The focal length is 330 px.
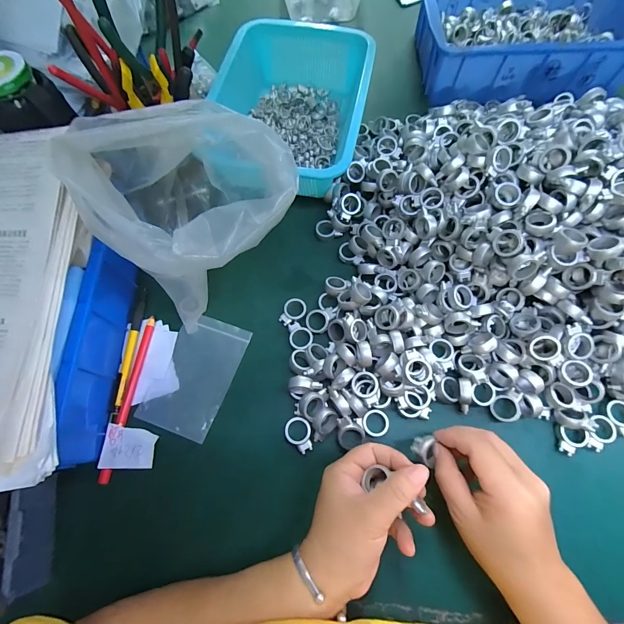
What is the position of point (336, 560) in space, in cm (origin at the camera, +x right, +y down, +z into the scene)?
(1.7, 16.9, 22.2)

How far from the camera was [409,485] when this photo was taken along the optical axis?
238 millimetres

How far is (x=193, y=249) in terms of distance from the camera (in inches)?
9.93

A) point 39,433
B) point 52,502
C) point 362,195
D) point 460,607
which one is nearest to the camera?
point 39,433

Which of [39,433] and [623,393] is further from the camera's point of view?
[623,393]

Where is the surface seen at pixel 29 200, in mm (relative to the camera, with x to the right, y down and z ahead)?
(-240, -95, 277)

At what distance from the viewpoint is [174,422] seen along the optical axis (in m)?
0.334

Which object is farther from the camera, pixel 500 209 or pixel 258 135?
pixel 500 209

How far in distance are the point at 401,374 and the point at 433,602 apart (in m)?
0.191

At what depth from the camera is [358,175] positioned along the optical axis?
1.379 ft

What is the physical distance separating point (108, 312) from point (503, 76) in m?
0.589

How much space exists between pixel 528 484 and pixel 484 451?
0.106ft

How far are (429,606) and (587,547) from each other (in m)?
0.158

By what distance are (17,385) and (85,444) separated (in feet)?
0.366

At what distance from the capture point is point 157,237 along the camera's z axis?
0.793 ft

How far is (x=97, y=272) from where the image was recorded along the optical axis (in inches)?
12.30

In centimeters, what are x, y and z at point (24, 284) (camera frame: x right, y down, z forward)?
(-23.4, -2.2, 26.5)

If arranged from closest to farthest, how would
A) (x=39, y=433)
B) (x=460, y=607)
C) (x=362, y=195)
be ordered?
(x=39, y=433), (x=460, y=607), (x=362, y=195)

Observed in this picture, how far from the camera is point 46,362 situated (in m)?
0.254

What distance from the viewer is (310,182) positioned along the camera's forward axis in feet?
1.339

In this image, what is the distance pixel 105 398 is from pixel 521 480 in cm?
38.2

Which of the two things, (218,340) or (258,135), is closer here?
(258,135)

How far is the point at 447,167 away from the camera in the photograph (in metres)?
0.362
